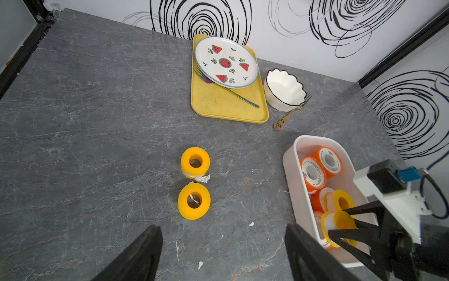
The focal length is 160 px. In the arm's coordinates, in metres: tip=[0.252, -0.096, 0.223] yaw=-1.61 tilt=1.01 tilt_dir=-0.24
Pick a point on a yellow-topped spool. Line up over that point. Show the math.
Yellow-topped spool: at (195, 153)
Where the gripper would land: (186, 234)
Offset right in the picture ≈ 0.001 m
Offset up in the picture ≈ 0.136 m
Picture right, in the arm's axes = (cos(yaw), sin(yaw)) = (cos(-1.61), sin(-1.61)) = (-0.039, -0.999)
Picture up, in the arm's axes = (-sin(yaw), cos(yaw)) = (0.999, -0.039)
Move = offset right × picture right + offset up × picture up = 0.001 × (-0.039, -0.999) + 0.136 × (0.999, -0.039) = (0.136, -0.006) m
Goal = tip + move = (0.252, -0.096) + (0.136, -0.006) = (0.388, -0.102) m
Distance to move = √(0.136² + (-0.006)²) = 0.136 m
Lined up to begin with (within 0.02 m)? 0.136 ≥ 0.02, so no
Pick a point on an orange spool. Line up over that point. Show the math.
Orange spool: at (328, 158)
Where the gripper would land: (186, 234)
Offset right in the picture ≈ 0.328 m
Offset up in the picture ≈ 0.156 m
Picture right, in the arm's axes = (cos(yaw), sin(yaw)) = (cos(-1.61), sin(-1.61)) = (-0.039, -0.999)
Picture up, in the arm's axes = (-sin(yaw), cos(yaw)) = (0.999, -0.039)
Move = offset right × picture right + offset up × picture up = 0.328 × (-0.039, -0.999) + 0.156 × (0.999, -0.039) = (0.143, -0.334) m
Goal = tip + move = (0.252, -0.096) + (0.143, -0.334) = (0.395, -0.430) m
Distance to move = √(0.143² + (-0.334)²) = 0.363 m
Lined up to begin with (within 0.02 m)? 0.363 ≥ 0.02, so no
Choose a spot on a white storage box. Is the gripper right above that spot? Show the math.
White storage box: at (307, 143)
Where the gripper would land: (186, 234)
Offset right in the picture ≈ 0.278 m
Offset up in the picture ≈ 0.189 m
Picture right, in the arm's axes = (cos(yaw), sin(yaw)) = (cos(-1.61), sin(-1.61)) = (-0.039, -0.999)
Picture up, in the arm's axes = (-sin(yaw), cos(yaw)) = (0.999, -0.039)
Move = offset right × picture right + offset up × picture up = 0.278 × (-0.039, -0.999) + 0.189 × (0.999, -0.039) = (0.178, -0.285) m
Goal = tip + move = (0.252, -0.096) + (0.178, -0.285) = (0.430, -0.381) m
Distance to move = √(0.178² + (-0.285)²) = 0.336 m
Lined up (within 0.02 m)? 0.336 ≥ 0.02, so no
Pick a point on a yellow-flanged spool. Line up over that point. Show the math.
Yellow-flanged spool: at (194, 188)
Where the gripper would land: (186, 234)
Offset right in the picture ≈ 0.003 m
Offset up in the picture ≈ 0.069 m
Picture right, in the arm's axes = (cos(yaw), sin(yaw)) = (cos(-1.61), sin(-1.61)) = (-0.039, -0.999)
Picture up, in the arm's axes = (-sin(yaw), cos(yaw)) = (0.999, -0.039)
Move = offset right × picture right + offset up × picture up = 0.003 × (-0.039, -0.999) + 0.069 × (0.999, -0.039) = (0.069, -0.006) m
Goal = tip + move = (0.252, -0.096) + (0.069, -0.006) = (0.321, -0.102) m
Distance to move = √(0.069² + (-0.006)²) = 0.069 m
Lined up to begin with (within 0.02 m)? 0.069 ≥ 0.02, so no
